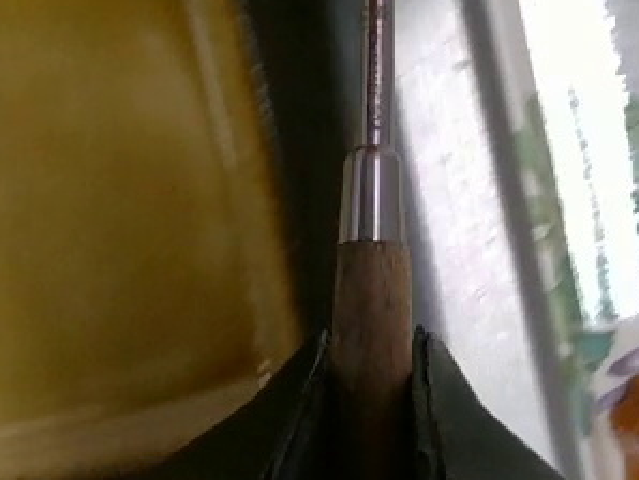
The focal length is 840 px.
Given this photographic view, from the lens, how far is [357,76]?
0.209 metres

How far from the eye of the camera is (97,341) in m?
0.230

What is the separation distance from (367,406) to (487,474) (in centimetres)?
3.0

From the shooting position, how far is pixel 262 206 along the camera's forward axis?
219 millimetres

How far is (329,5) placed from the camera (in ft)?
0.688

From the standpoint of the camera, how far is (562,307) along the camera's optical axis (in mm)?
230

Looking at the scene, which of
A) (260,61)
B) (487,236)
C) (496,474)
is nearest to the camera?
(496,474)

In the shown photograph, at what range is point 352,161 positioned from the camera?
4.92 inches

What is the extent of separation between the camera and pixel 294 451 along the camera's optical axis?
0.093m

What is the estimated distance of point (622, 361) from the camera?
0.756 ft

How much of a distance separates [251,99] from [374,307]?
110 millimetres

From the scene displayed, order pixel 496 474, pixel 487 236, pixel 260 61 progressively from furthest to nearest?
pixel 487 236, pixel 260 61, pixel 496 474

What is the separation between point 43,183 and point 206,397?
70 mm

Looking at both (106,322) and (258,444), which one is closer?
(258,444)

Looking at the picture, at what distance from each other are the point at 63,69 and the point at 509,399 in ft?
0.492

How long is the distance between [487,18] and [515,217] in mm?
55

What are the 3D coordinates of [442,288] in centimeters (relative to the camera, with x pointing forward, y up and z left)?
(23.3, -1.4, -3.5)

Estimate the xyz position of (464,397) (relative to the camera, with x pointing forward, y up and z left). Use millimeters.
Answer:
(110, -21, -19)

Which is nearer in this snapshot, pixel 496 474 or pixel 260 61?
pixel 496 474

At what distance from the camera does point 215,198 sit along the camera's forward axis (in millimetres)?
226

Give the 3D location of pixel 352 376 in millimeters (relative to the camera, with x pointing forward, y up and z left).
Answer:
(115, -19, -5)

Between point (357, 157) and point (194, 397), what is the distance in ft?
0.405
